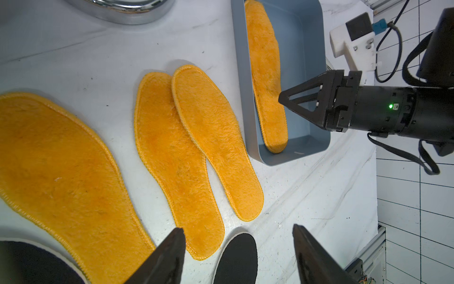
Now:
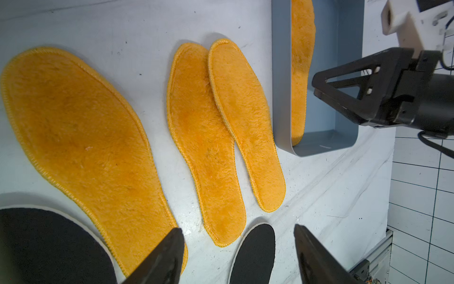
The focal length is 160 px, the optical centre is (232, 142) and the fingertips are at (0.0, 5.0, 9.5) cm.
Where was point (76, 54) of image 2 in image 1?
[42, 95]
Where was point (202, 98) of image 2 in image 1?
[169, 121]
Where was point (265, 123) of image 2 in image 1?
[235, 137]
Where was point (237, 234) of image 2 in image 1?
[216, 246]
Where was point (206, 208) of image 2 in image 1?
[181, 224]
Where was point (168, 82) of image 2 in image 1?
[135, 109]
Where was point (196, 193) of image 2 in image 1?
[170, 210]
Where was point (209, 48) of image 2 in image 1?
[173, 75]
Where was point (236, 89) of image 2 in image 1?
[203, 109]
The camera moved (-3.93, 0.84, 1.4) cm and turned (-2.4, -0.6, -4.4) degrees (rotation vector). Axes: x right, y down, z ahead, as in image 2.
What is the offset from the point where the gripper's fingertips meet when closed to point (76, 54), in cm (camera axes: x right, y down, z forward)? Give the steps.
Same point in image 1: (42, 95)
Lens distortion: small
Corrected for the turn = (42, 95) rotated by (2.4, 0.6, 4.4) degrees = (48, 74)
Parallax in x = 48 - 76 = -28 px
Pixels from centre = 48 - 232 = -184 px
Depth = (focal length * move right - pixels from centre * move ahead) / parallax = (160 * (-3.93) - (-184) * 1.4) / (-28) = (-628.8 - (-257.6)) / (-28) = -371.2 / (-28) = 13.3 cm
Right of the camera ≈ -13.2 cm
Down from the camera ≈ -6.9 cm
From the fingertips = (right, down, depth) - fingertips = (-13.2, -6.9, 13.3) - (0.0, 5.0, 9.5) = (-13.2, -11.9, 3.8) cm
Between the fingers? no
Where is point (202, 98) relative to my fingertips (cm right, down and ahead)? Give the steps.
Same point in image 1: (169, 121)
Lens distortion: small
Corrected for the turn = (169, 121) rotated by (2.4, 0.6, 4.4) degrees = (173, 110)
Parallax in x = 173 - 202 = -29 px
Pixels from centre = 173 - 232 = -59 px
Depth = (focal length * move right - pixels from centre * move ahead) / parallax = (160 * (-3.93) - (-59) * 1.4) / (-29) = (-628.8 - (-82.6)) / (-29) = -546.2 / (-29) = 18.8 cm
Right of the camera ≈ -3.5 cm
Down from the camera ≈ -4.8 cm
From the fingertips = (right, down, depth) - fingertips = (-3.5, -4.8, 18.8) - (0.0, 5.0, 9.5) = (-3.5, -9.8, 9.3) cm
Between the fingers? no
